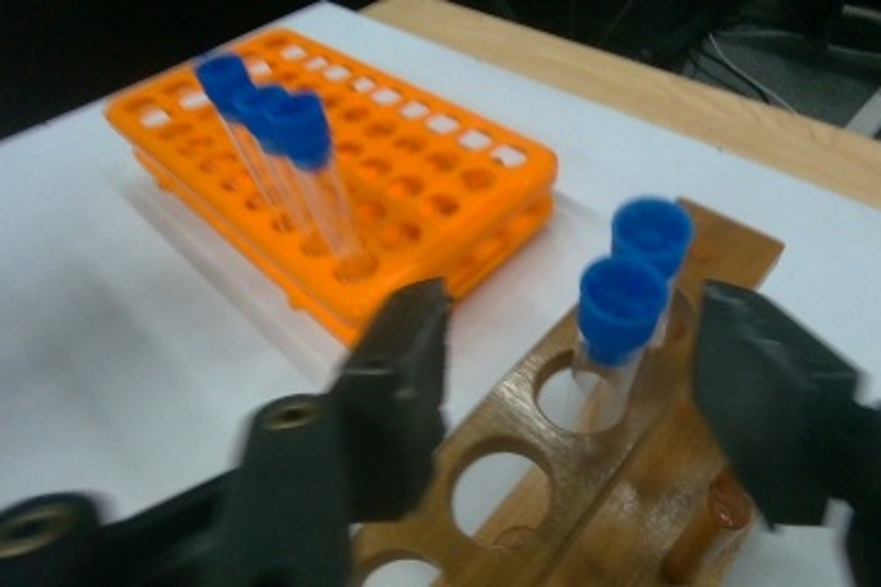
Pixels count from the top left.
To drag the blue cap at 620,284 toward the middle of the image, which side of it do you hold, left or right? left
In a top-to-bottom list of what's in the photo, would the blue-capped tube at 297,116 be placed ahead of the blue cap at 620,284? yes
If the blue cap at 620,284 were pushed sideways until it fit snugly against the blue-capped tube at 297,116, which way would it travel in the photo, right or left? left
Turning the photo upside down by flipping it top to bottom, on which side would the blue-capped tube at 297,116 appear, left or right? left
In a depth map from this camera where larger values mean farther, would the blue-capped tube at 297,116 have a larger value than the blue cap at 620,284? yes
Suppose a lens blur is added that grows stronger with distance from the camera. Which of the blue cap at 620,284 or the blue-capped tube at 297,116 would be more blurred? the blue-capped tube
